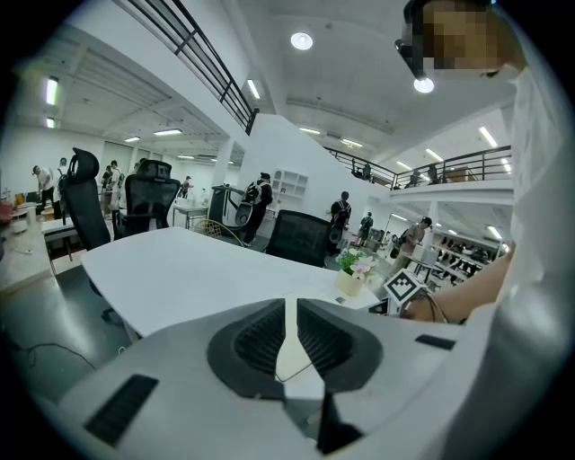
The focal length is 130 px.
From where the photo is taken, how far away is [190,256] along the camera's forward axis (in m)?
0.490

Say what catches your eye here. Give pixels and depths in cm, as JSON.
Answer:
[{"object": "table", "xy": [179, 269], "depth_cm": 39.0}]

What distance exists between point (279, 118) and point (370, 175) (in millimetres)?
4352

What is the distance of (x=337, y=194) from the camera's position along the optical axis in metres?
3.738

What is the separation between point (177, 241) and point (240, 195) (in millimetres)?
2574

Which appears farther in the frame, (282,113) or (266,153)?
(282,113)

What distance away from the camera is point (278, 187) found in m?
3.742

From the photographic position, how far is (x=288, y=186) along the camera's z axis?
3.739 metres

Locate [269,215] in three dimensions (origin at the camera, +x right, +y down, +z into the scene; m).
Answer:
(-0.537, -0.431, 3.732)

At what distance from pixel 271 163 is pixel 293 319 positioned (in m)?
4.066

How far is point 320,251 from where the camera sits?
111.4 cm

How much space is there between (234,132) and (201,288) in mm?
3946

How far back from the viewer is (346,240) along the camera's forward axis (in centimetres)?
369.9

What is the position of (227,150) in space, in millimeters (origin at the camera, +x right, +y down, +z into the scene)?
(-1559, -2039, 2968)

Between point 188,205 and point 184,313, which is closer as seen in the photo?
point 184,313

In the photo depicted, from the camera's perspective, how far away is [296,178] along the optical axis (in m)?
3.667

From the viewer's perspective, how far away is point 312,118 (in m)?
5.795

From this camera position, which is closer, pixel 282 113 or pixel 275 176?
pixel 275 176
